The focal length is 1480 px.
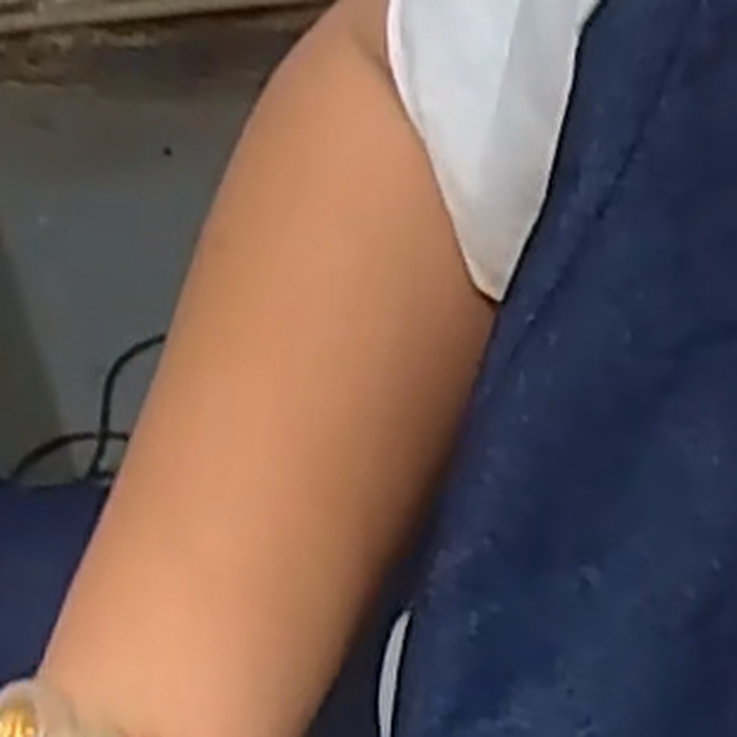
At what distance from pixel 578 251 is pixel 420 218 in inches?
5.08

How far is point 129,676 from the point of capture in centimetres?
29.8

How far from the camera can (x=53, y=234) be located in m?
1.47

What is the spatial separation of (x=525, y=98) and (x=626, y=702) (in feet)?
0.36

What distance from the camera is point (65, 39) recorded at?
1.45 metres

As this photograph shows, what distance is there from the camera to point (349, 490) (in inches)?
13.13

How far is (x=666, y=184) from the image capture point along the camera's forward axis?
8.67 inches

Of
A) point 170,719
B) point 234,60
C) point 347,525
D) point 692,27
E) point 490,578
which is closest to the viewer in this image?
point 692,27

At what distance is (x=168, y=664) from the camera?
0.994 ft

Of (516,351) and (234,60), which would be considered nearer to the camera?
(516,351)

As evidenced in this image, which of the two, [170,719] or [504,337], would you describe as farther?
[170,719]

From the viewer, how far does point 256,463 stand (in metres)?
0.33

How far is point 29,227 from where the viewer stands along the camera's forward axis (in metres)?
1.47

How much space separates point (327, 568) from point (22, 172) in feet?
3.99

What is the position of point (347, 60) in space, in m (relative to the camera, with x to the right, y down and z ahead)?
(-0.005, -0.077, 0.366)

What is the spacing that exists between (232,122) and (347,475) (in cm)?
120.7

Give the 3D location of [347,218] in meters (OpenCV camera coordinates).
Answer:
(-0.005, -0.036, 0.351)

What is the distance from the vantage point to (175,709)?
0.981 feet

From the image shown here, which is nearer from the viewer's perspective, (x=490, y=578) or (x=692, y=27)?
(x=692, y=27)

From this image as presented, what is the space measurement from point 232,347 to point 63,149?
119.2 cm

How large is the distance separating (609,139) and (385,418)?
13.0cm

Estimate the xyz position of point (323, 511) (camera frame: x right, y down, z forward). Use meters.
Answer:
(-0.010, 0.031, 0.330)

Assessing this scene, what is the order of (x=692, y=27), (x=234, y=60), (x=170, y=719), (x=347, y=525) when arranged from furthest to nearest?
(x=234, y=60)
(x=347, y=525)
(x=170, y=719)
(x=692, y=27)
